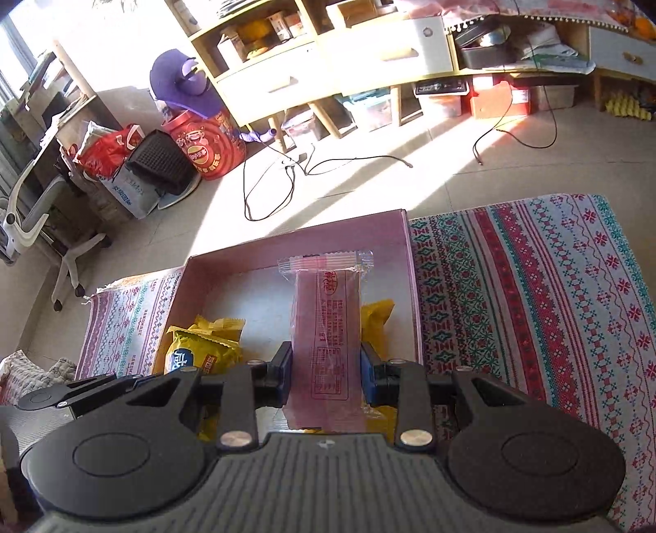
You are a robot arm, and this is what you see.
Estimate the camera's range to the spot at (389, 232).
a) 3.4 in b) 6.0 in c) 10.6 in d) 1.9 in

c)

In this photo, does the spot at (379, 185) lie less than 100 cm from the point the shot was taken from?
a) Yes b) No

a)

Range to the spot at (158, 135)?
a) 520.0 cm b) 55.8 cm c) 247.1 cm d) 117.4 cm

d)

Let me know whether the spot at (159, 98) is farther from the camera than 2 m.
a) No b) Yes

a)

